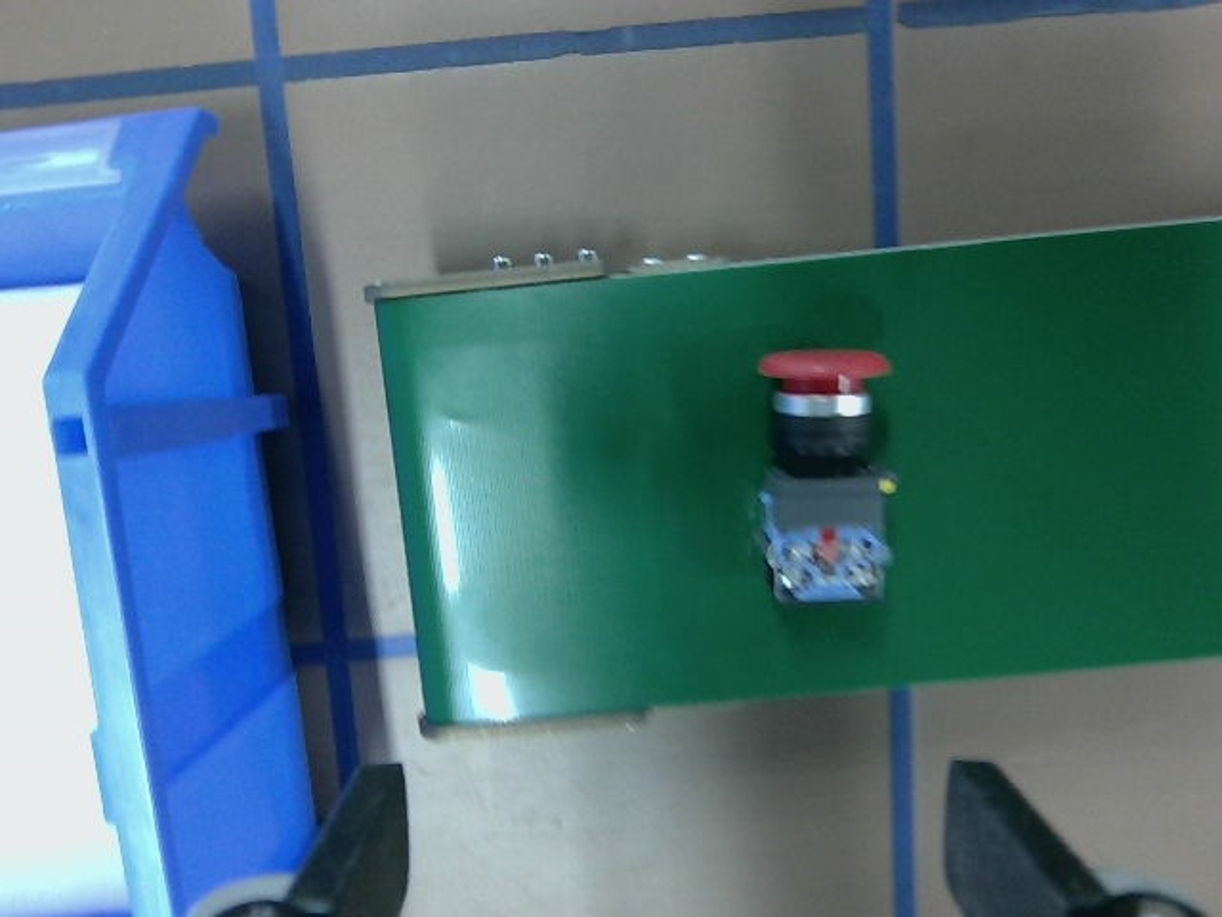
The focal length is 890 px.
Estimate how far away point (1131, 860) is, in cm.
38.9
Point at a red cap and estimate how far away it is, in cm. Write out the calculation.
Location: (804, 371)
Edges: (760, 371), (890, 371)
Size in the image = 890 - 760 = 130 px
Actual size ~ 4.3 cm
Distance = focal length * actual size / size in the image = 890 * 4.3 / 130 = 29.4 cm
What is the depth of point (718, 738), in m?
0.38
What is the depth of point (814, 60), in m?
0.35
